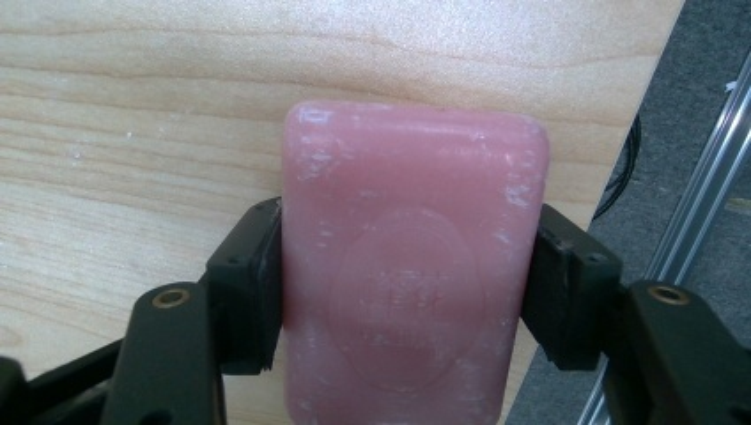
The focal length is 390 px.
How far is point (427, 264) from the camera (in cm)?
7.5
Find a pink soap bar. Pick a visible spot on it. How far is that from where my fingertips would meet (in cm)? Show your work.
Where the fingertips would meet: pixel (405, 234), depth ~ 11.2 cm
Pink soap bar: pixel (415, 179), depth ~ 7.0 cm
Ahead = object depth - fingertip depth = 7.0 - 11.2 = -4.2 cm
Right of the fingertips ~ -0.1 cm
Down from the fingertips ~ -1.2 cm
Straight-line distance = sqrt(ahead**2 + right**2 + down**2) = sqrt((-4.2)**2 + (-0.1)**2 + (-1.2)**2) = 4.4 cm
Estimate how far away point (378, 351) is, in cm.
8.0
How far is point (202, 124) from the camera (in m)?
0.090
